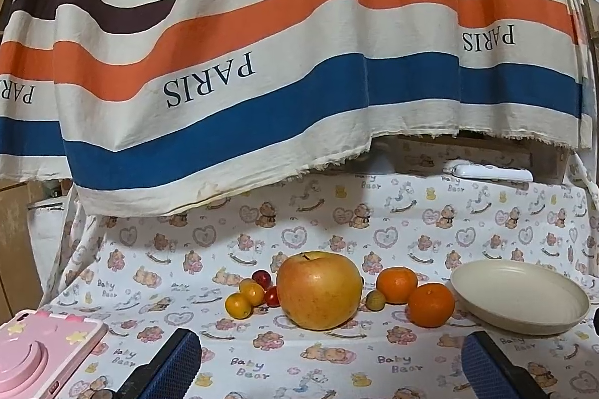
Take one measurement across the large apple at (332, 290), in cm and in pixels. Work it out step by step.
Actual size ≈ 8.4 cm
Edges: (277, 290), (362, 290)
Size in pixels = 362 − 277 = 85 px
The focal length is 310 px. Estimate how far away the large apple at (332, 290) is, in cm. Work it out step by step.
Depth = focal length × actual size / size in pixels = 310 × 8.4 / 85 = 30.6 cm
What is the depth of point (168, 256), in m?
0.417
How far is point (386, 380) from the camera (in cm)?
23.5
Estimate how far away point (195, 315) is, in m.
0.330
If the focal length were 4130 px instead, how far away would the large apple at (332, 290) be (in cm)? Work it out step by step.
Depth = focal length × actual size / size in pixels = 4130 × 8.4 / 85 = 408.1 cm
